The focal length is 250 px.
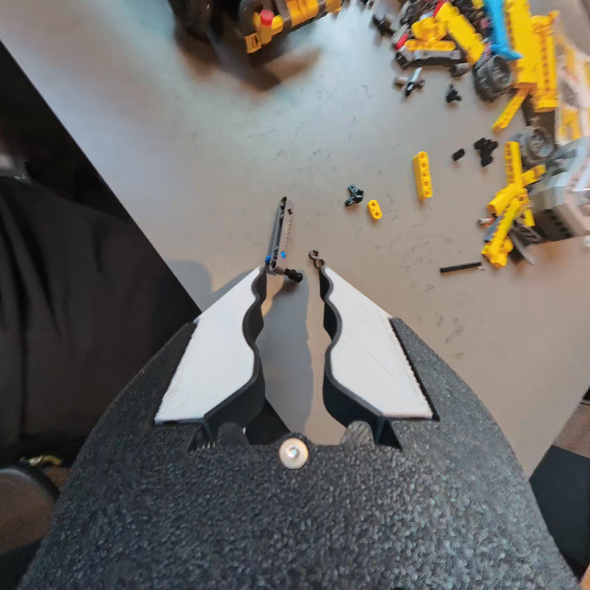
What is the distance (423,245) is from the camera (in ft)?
0.702

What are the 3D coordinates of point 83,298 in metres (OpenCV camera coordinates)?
(-0.189, 0.003, 0.221)

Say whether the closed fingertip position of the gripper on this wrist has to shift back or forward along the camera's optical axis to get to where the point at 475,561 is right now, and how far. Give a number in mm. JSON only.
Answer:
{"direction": "back", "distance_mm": 114}

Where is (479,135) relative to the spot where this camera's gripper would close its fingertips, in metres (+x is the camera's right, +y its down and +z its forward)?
(0.181, -0.143, 0.090)

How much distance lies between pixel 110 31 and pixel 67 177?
228 mm

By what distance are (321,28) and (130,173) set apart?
0.190m

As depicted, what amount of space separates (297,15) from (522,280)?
0.293 metres

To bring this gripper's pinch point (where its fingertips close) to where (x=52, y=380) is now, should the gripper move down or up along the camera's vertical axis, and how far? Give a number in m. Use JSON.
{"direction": "down", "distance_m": 0.084}

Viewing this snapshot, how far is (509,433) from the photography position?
0.744 ft

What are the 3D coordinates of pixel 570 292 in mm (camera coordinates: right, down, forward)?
(297, -3, 267)

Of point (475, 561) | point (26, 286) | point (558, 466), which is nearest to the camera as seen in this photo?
point (475, 561)

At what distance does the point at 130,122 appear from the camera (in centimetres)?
15.3

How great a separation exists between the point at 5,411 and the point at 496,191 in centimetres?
46.5

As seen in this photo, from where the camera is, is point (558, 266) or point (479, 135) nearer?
point (479, 135)

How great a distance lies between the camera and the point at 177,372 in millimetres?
73

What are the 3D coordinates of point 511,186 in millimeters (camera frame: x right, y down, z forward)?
(210, -105, 240)

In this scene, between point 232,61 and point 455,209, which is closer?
point 232,61

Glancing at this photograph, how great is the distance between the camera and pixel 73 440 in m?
0.221

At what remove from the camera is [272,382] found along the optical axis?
16.8 centimetres

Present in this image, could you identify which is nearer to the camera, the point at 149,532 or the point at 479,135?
the point at 149,532

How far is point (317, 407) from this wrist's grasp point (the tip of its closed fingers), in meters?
0.098

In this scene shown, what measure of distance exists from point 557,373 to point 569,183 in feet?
0.603

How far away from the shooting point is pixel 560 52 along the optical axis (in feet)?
0.867

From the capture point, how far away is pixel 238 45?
0.177 meters

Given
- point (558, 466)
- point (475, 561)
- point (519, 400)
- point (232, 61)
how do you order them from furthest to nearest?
point (558, 466) > point (519, 400) > point (232, 61) > point (475, 561)

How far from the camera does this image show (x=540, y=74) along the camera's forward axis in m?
0.249

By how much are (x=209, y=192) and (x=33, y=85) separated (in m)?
0.106
